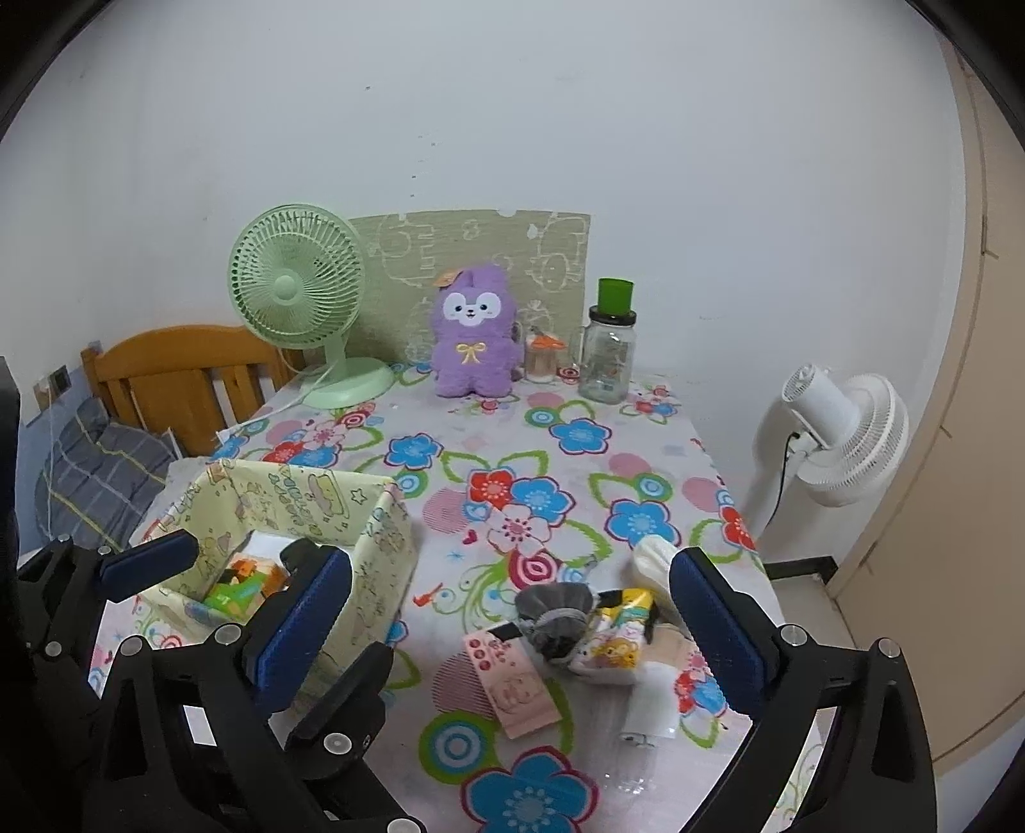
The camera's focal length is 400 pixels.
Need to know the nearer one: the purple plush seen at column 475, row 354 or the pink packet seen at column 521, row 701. The pink packet
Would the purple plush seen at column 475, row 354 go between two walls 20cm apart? Yes
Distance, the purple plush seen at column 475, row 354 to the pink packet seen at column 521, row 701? 478mm
